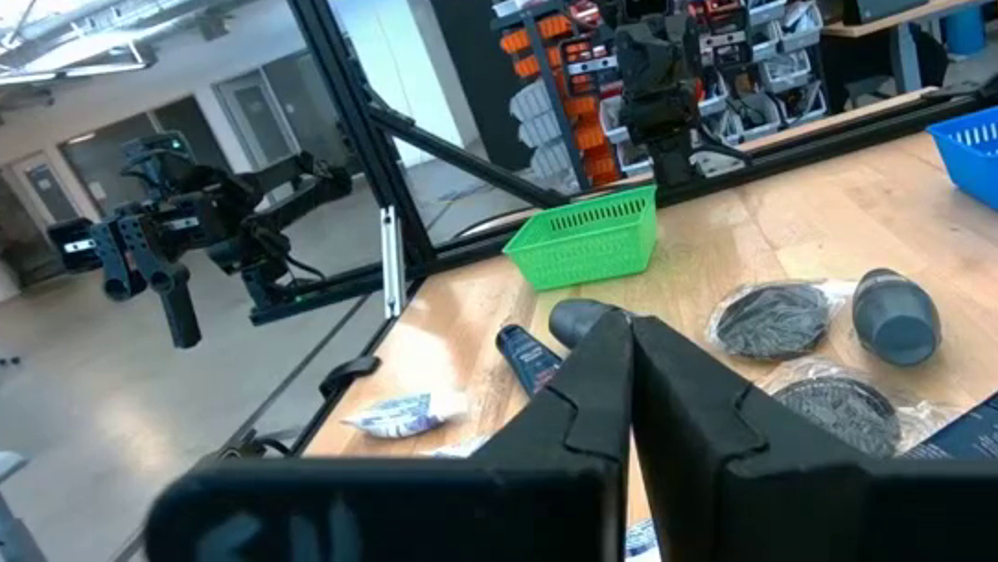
Question: Is a rightward sweep from the image centre the one that risks meeting the disc?
Answer: Yes.

Question: Suppose the disc was the goal and the gripper had been traveling to the left as the camera sees it. Has it overshot or stopped short?
Answer: Overshot.

